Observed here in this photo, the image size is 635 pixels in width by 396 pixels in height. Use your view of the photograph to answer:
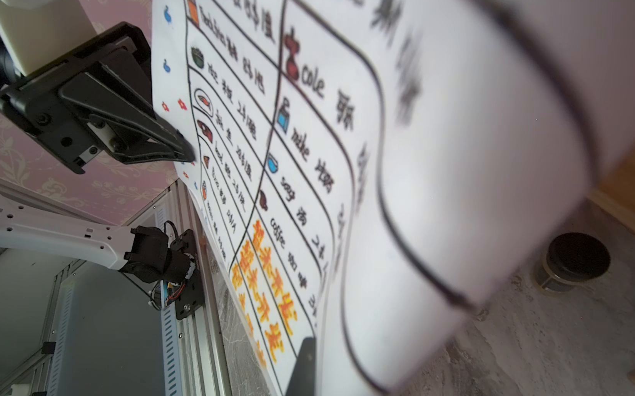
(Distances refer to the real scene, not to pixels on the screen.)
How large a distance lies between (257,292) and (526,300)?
35.1cm

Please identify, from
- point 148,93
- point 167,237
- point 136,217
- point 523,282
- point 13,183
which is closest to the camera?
point 148,93

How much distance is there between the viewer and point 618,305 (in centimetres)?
29.0

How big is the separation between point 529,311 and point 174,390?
0.592 m

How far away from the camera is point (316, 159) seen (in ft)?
0.298

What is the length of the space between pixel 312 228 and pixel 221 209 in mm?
92

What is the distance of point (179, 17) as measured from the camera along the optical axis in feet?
0.455

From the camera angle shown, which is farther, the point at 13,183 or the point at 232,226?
the point at 13,183

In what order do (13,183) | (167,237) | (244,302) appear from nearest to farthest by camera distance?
(244,302) < (167,237) < (13,183)

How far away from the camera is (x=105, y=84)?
0.601 feet

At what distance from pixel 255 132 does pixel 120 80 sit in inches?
5.07

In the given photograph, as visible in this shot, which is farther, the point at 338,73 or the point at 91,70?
the point at 91,70

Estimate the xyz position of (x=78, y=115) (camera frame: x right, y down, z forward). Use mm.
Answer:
(-161, -51, 172)

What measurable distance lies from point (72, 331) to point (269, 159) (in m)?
0.940

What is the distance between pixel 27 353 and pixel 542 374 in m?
1.175

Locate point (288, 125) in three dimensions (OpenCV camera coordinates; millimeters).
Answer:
(-11, -26, 100)

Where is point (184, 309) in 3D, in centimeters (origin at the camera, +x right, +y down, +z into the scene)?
(-28.3, 22.1, 54.1)

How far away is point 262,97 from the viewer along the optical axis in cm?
11.0

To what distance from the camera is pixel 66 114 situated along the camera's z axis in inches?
6.74

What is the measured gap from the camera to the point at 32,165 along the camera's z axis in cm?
61.4

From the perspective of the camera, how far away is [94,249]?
433 mm

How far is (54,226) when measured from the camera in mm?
402

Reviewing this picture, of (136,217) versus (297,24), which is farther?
(136,217)
